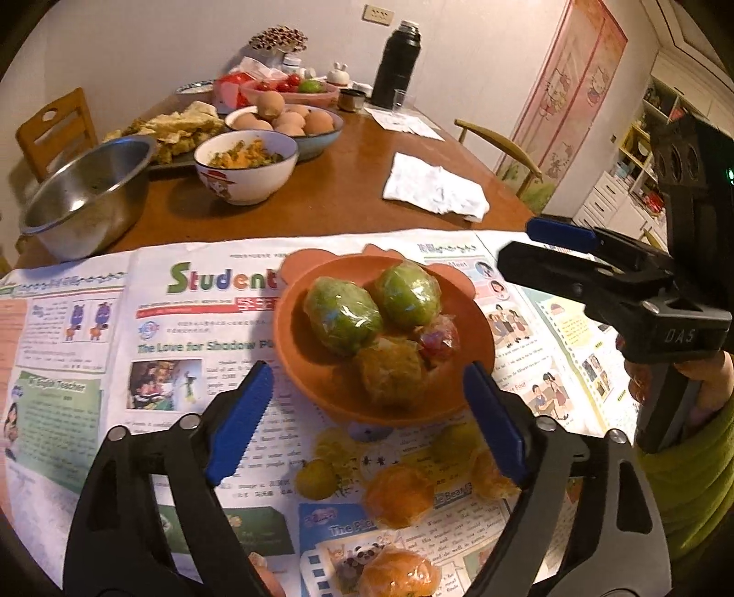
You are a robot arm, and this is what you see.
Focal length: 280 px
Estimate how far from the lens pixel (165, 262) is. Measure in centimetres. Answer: 19.5 cm
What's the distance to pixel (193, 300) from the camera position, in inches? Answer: 7.2 in
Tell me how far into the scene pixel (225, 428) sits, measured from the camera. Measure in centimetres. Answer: 6.7 cm
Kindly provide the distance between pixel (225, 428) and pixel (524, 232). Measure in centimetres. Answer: 45.5 cm
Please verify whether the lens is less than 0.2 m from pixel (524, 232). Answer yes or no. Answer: No
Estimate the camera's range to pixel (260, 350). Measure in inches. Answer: 7.0 in
